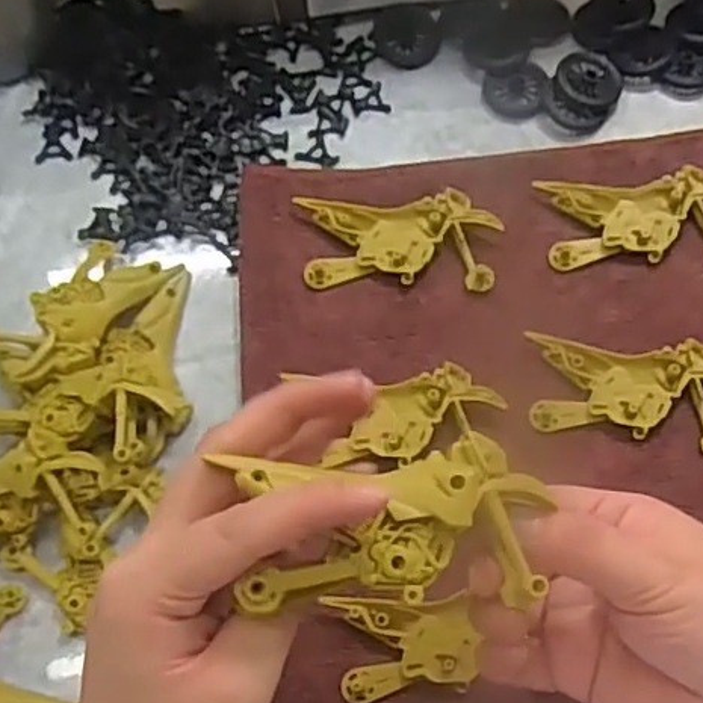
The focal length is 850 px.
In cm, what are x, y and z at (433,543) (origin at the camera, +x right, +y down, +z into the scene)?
(2.5, 5.9, 25.5)

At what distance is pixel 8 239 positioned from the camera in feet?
1.681

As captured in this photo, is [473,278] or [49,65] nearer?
[473,278]

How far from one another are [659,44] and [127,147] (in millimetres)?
310

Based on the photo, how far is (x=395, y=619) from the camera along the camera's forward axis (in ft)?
1.233

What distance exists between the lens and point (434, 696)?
363mm

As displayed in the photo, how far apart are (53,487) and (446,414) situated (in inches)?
7.29

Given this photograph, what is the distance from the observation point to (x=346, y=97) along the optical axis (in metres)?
0.528

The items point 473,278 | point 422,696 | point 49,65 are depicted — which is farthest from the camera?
point 49,65

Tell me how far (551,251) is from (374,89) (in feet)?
0.495

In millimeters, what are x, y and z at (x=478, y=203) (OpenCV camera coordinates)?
(69, -78, 470)

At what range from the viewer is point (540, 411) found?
41.4cm

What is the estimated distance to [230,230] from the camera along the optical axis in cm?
49.5

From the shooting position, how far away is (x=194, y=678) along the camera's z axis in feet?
0.799

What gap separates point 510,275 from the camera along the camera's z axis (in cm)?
45.0

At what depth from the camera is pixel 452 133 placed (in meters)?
0.509

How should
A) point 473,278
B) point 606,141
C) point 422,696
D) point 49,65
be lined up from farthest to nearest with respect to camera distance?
point 49,65 > point 606,141 > point 473,278 > point 422,696

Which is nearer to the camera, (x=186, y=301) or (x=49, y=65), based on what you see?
(x=186, y=301)

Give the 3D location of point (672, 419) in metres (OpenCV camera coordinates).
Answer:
(0.158, 0.033, 0.406)

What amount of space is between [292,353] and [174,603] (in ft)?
0.723

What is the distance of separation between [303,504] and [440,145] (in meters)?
0.317

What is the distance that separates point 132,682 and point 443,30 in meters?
0.424
